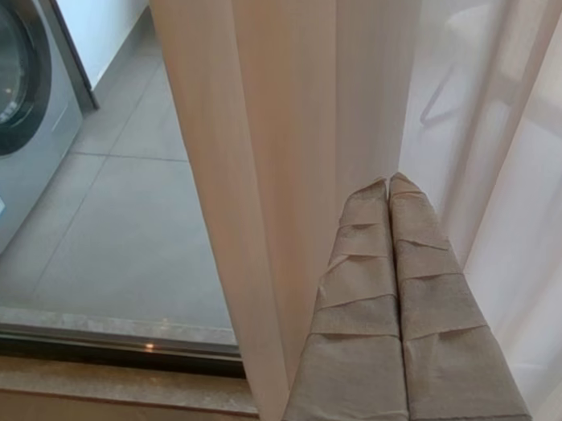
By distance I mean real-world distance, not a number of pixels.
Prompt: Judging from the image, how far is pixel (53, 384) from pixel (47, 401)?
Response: About 3.6 cm.

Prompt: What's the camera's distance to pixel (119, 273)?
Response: About 137.5 cm.

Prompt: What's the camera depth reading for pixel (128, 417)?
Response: About 114.6 cm.

